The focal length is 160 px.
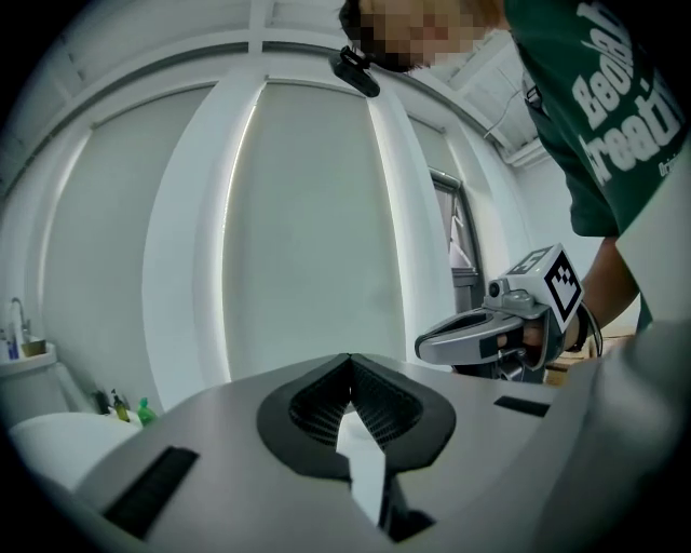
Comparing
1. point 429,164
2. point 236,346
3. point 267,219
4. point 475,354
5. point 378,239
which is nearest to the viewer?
point 475,354

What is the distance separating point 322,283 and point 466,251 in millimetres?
1172

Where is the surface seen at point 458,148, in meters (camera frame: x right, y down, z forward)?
(0.971, -1.129, 1.033)

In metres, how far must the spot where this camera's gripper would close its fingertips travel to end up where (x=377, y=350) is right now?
0.620

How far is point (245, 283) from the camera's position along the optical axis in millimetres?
540

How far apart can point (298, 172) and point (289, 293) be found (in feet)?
1.748

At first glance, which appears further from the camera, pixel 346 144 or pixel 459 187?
pixel 459 187

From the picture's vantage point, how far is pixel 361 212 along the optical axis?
708 millimetres

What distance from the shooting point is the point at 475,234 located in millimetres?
1073

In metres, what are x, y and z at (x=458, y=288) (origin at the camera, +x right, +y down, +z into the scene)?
(0.798, 0.082, 1.036)

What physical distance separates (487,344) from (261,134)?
1055 mm

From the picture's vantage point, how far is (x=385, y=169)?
29.87 inches

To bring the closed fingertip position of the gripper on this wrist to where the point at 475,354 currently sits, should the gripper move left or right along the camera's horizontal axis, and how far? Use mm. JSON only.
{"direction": "right", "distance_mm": 106}

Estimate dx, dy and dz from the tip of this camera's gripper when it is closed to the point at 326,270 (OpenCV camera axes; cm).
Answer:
(-8.8, -8.1, 52.6)

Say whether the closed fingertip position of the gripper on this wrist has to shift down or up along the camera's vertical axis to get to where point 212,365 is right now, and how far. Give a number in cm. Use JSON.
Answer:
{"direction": "down", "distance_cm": 22.6}

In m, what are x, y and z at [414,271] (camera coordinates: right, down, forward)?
(0.289, -0.025, 0.672)

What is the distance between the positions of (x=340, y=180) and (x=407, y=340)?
2.665ft

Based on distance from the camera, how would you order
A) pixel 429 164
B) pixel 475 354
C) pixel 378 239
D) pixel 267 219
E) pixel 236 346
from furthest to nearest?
pixel 429 164
pixel 378 239
pixel 267 219
pixel 236 346
pixel 475 354

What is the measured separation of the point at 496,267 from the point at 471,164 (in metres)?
0.852

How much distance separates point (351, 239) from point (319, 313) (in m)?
0.335

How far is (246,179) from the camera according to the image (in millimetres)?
564

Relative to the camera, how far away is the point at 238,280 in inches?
20.97

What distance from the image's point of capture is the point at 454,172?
1.055 meters

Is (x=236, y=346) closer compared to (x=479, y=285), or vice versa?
(x=236, y=346)

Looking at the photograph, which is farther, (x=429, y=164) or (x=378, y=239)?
(x=429, y=164)

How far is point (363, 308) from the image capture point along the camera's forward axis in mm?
664

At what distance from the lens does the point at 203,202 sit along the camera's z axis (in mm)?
401
